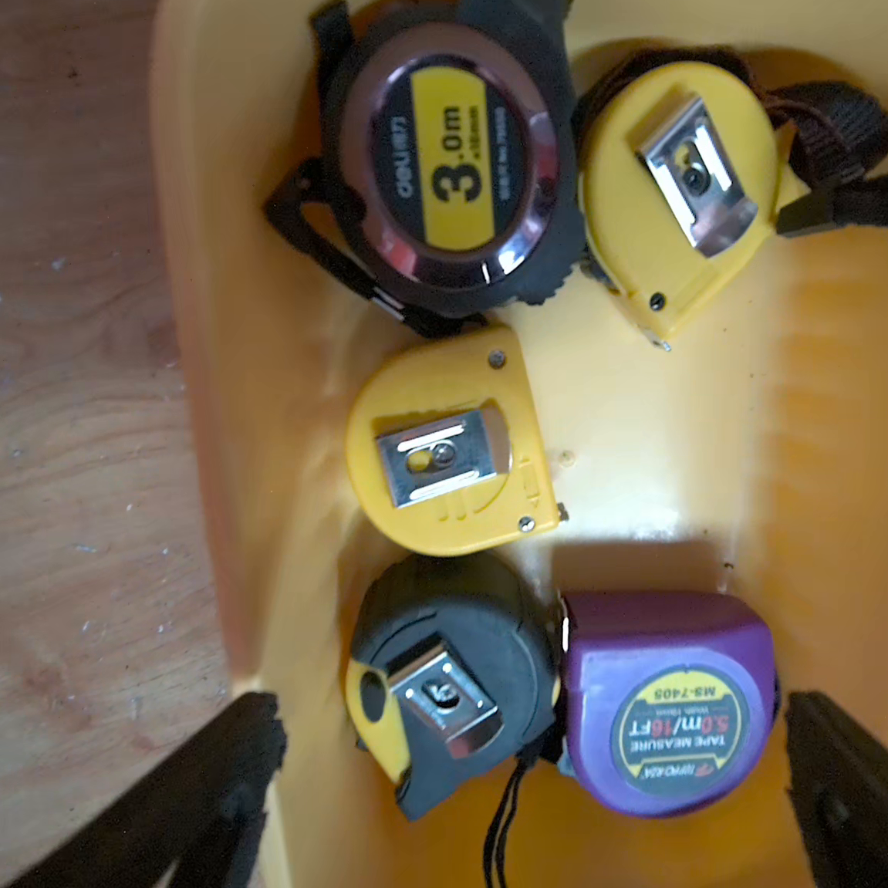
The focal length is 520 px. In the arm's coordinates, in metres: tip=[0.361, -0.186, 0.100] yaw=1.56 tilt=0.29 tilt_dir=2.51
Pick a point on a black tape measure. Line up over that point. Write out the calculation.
Black tape measure: at (442, 172)
Going straight down, the gripper lands at: (485, 557)
Gap right in the image ≈ -0.009 m
Gap up in the image ≈ 0.095 m
Image right, in the arm's axes = (cos(yaw), sin(yaw)) = (cos(1.56), sin(1.56)) = (0.011, 1.000)
Image up, in the arm's axes = (-sin(yaw), cos(yaw)) = (-1.000, 0.011)
Move = gap right · image right + gap up · image up = -0.009 · (0.011, 1.000) + 0.095 · (-1.000, 0.011) = (-0.095, -0.008) m
Target = tip + move = (0.361, -0.186) + (-0.095, -0.008) = (0.266, -0.194) m
Distance to move = √((-0.095)² + (-0.008)²) = 0.095 m
Lined up before moving (within 0.02 m)? 0.095 ≥ 0.02, so no
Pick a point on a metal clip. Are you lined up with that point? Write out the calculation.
Metal clip: at (683, 156)
Going straight down, the gripper lands at: (485, 557)
Gap right in the image ≈ 0.051 m
Gap up in the image ≈ 0.102 m
Image right, in the arm's axes = (cos(yaw), sin(yaw)) = (cos(1.56), sin(1.56)) = (0.011, 1.000)
Image up, in the arm's axes = (-sin(yaw), cos(yaw)) = (-1.000, 0.011)
Move = gap right · image right + gap up · image up = 0.051 · (0.011, 1.000) + 0.102 · (-1.000, 0.011) = (-0.101, 0.052) m
Target = tip + move = (0.361, -0.186) + (-0.101, 0.052) = (0.260, -0.134) m
Distance to move = √((-0.101)² + 0.052²) = 0.114 m
Lined up (within 0.02 m)? 0.114 ≥ 0.02, so no
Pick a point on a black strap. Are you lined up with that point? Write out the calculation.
Black strap: at (303, 188)
Going straight down, the gripper lands at: (485, 557)
Gap right in the image ≈ -0.039 m
Gap up in the image ≈ 0.093 m
Image right, in the arm's axes = (cos(yaw), sin(yaw)) = (cos(1.56), sin(1.56)) = (0.011, 1.000)
Image up, in the arm's axes = (-sin(yaw), cos(yaw)) = (-1.000, 0.011)
Move = gap right · image right + gap up · image up = -0.039 · (0.011, 1.000) + 0.093 · (-1.000, 0.011) = (-0.093, -0.038) m
Target = tip + move = (0.361, -0.186) + (-0.093, -0.038) = (0.268, -0.224) m
Distance to move = √((-0.093)² + (-0.038)²) = 0.100 m
Lined up (within 0.02 m)? 0.100 ≥ 0.02, so no
